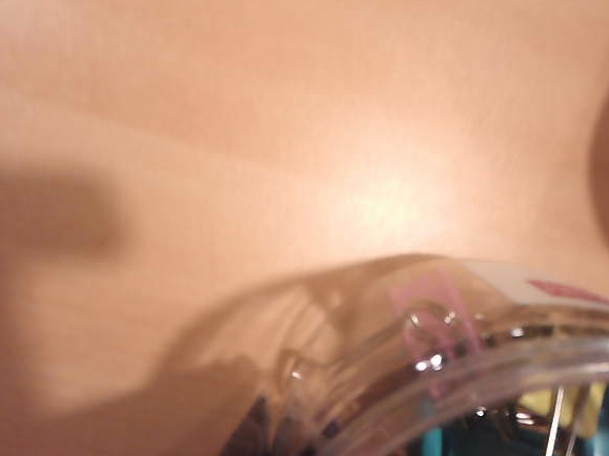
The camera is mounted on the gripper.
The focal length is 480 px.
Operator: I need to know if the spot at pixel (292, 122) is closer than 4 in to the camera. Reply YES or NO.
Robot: NO
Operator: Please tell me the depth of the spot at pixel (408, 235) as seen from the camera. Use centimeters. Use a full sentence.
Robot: The spot at pixel (408, 235) is at a depth of 13.7 cm.
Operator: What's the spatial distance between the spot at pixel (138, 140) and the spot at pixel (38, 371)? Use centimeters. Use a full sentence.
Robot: The estimated distance from the spot at pixel (38, 371) to the spot at pixel (138, 140) is 6.3 cm.
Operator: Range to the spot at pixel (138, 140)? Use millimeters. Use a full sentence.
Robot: Seen from the camera, the spot at pixel (138, 140) lies at a depth of 124 mm.
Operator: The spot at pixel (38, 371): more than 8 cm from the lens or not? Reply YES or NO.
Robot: YES
